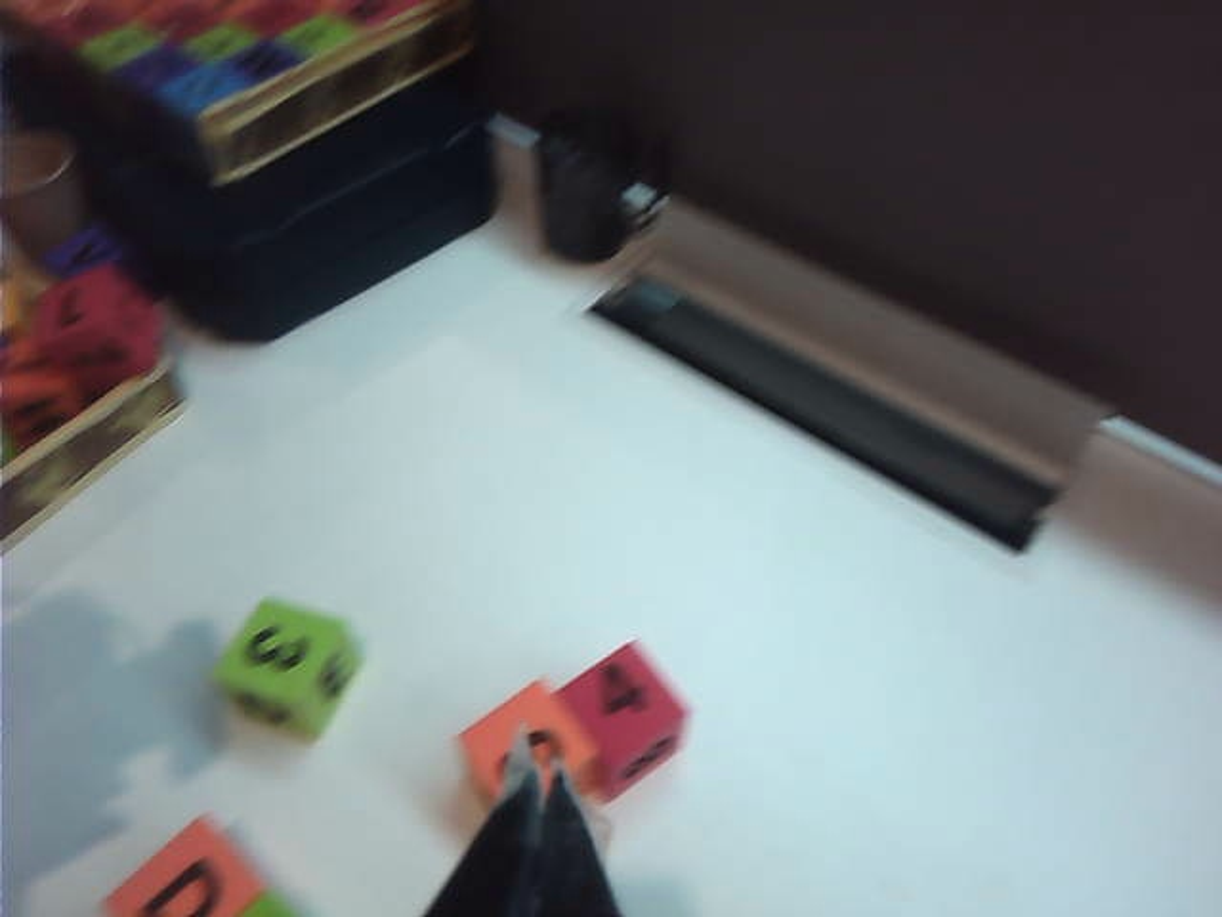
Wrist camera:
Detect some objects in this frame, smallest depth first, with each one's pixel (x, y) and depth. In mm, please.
orange cube: [199, 872], 393 mm
orange cube: [552, 730], 438 mm
red cube: [636, 723], 442 mm
green cube: [291, 665], 456 mm
red cube: [98, 325], 547 mm
black box: [256, 256], 612 mm
purple cube: [147, 73], 636 mm
brown cup: [42, 205], 644 mm
purple cube: [260, 62], 646 mm
green cube: [109, 50], 654 mm
purple cube: [94, 245], 660 mm
green cube: [224, 41], 665 mm
green cube: [317, 35], 672 mm
black cup: [596, 197], 697 mm

